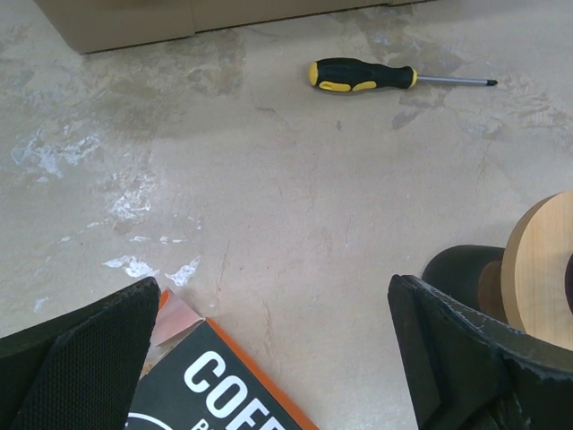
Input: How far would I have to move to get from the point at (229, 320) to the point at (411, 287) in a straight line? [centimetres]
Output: 21.5
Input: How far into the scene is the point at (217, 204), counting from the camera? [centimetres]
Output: 33.1
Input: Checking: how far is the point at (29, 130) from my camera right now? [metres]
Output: 0.326
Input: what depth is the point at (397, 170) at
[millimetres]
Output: 359
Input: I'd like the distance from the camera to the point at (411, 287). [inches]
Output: 4.9
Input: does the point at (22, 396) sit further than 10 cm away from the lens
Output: no
